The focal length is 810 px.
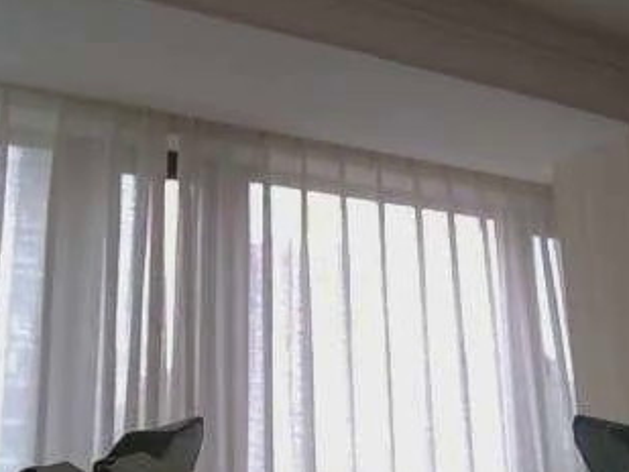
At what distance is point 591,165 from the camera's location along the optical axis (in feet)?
9.27

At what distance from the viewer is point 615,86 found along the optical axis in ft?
8.67

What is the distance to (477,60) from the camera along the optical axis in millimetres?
2378

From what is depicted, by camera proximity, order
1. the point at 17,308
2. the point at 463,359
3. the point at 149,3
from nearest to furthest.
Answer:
the point at 149,3 → the point at 17,308 → the point at 463,359

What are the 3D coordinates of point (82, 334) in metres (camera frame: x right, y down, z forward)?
(-0.721, 0.310, 2.549)

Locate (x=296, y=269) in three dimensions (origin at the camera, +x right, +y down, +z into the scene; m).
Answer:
(-0.059, 0.124, 2.979)

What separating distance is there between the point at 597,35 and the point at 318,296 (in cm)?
132.4

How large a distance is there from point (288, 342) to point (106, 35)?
125.7cm

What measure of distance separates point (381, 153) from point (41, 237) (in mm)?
1384

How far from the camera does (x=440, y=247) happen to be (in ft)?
10.83

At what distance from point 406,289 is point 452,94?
97.2 cm

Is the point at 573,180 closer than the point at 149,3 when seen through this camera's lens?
No

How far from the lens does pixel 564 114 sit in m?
2.58

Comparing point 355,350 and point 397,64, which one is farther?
point 355,350

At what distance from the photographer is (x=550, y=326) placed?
3.45m

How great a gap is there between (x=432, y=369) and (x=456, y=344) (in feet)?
0.53

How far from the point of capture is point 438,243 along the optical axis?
3.30 m

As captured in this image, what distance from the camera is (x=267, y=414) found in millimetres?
2778

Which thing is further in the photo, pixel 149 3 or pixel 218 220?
pixel 218 220

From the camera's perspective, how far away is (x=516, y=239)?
3.50 metres

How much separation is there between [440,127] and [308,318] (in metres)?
0.84

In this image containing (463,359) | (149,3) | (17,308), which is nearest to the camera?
(149,3)

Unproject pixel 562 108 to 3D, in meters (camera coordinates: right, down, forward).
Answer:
(0.796, -0.405, 2.528)
